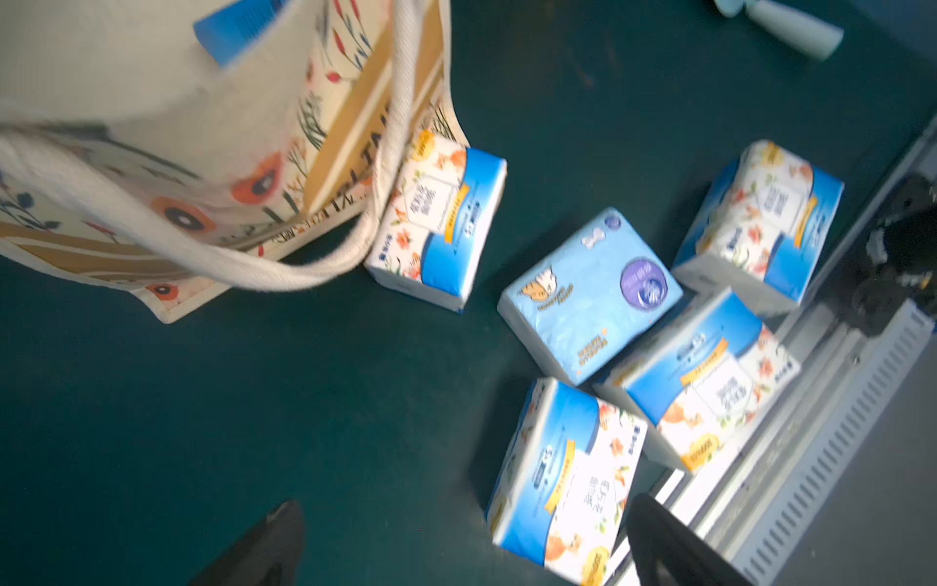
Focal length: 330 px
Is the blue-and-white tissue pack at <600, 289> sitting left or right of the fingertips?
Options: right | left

right

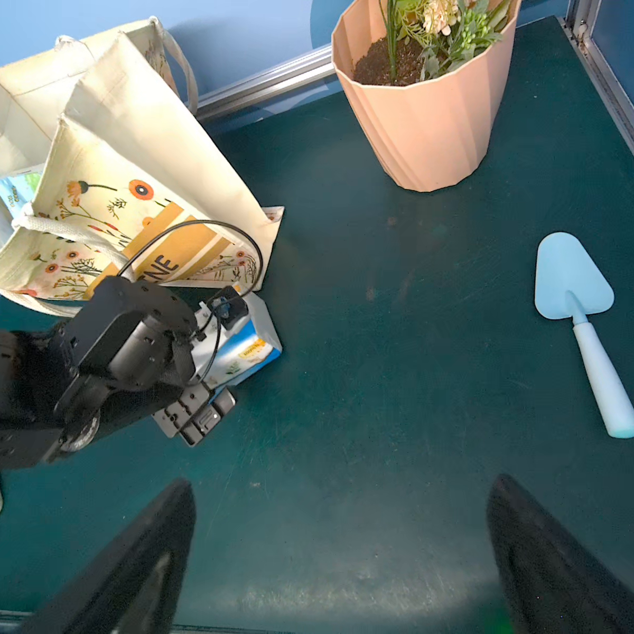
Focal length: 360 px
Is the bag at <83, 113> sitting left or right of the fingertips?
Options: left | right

left

